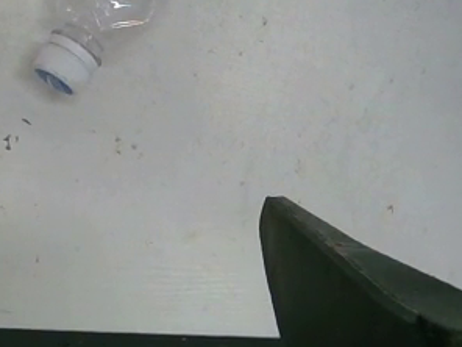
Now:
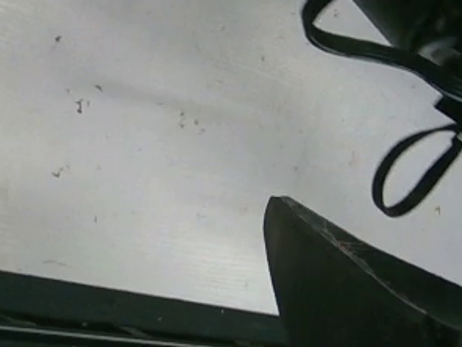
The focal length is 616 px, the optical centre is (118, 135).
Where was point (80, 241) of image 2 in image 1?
[23, 284]
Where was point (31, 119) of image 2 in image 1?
out of view
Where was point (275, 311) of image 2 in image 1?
[238, 333]
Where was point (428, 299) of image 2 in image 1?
on the gripper
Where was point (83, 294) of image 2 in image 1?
[33, 340]
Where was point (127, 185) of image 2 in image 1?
[67, 220]
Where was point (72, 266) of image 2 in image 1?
[18, 312]
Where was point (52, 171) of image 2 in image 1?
out of view
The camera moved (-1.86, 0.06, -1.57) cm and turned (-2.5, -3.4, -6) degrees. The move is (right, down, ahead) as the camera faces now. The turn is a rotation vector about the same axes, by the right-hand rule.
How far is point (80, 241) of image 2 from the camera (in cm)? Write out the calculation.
Same point in image 1: (23, 284)
Lens distortion: small
Without the rotation = (23, 284) rotated by (2.5, 3.4, 6) degrees = (47, 246)
Disparity in x = 47 − 80 = -33 px
Pixels from centre = 47 − 118 = -71 px
Depth = (focal length × move right − pixels from centre × move ahead) ÷ disparity = (616 × (-1.86) − (-71) × (-1.57)) ÷ (-33) = (-1145.76 − 111.47) ÷ (-33) = -1257.23 ÷ (-33) = 38.1 cm
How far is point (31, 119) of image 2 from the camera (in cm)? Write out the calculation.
Same point in image 1: out of view, so can't triangulate
Depth by eye ≈ 36.3 cm
